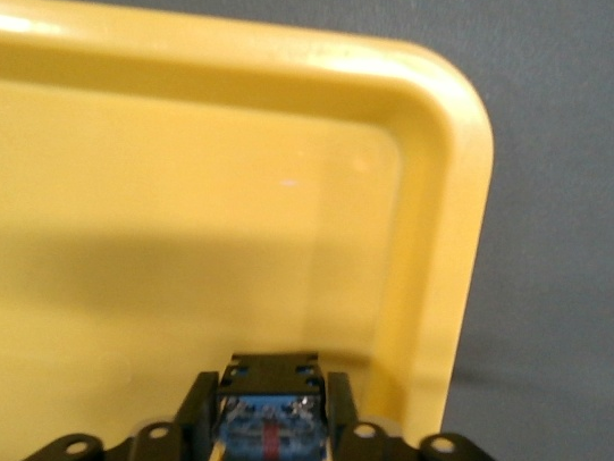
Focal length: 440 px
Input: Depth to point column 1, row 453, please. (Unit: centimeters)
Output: About 18.8 cm.
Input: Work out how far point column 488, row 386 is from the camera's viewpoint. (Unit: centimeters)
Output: Close to 18.8 cm.
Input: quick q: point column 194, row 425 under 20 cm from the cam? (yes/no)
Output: yes
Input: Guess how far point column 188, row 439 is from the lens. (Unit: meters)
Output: It's about 0.119 m away.
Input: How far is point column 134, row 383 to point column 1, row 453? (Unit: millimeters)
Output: Around 72 mm, point to point.
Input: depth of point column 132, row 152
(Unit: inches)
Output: It's roughly 6.8 in from the lens.
